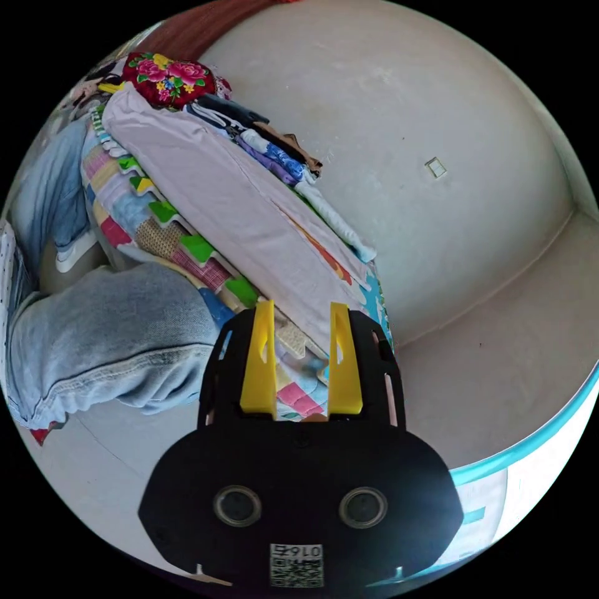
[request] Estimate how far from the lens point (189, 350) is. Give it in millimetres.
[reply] 158 mm from the camera.
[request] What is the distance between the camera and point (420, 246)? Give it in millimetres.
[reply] Maybe 1088 mm.
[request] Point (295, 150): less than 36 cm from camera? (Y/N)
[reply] N
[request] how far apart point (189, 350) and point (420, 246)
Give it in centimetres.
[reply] About 144.9 cm.
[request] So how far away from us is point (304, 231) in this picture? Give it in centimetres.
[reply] The camera is 48.1 cm from point (304, 231).
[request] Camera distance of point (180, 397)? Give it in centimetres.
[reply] 19.2 cm or so.
